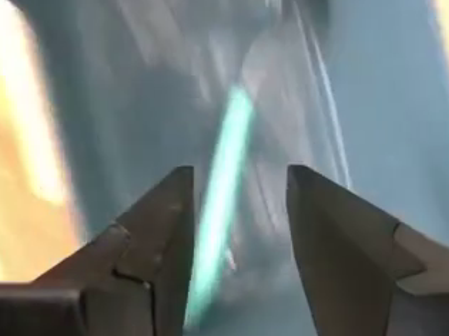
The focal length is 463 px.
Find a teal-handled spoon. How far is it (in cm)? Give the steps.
Position in the image: (234, 126)
Edge pixels: (196, 327), (241, 86)
Size in the image = sqrt((241 - 196)^2 + (327 - 86)^2) = 245 px
Real size ≈ 11.8 cm
Depth = focal length * real size / size in the image = 463 * 11.8 / 245 = 22.3 cm
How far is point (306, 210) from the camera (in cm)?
8.9
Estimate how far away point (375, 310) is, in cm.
6.4
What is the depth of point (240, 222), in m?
0.229
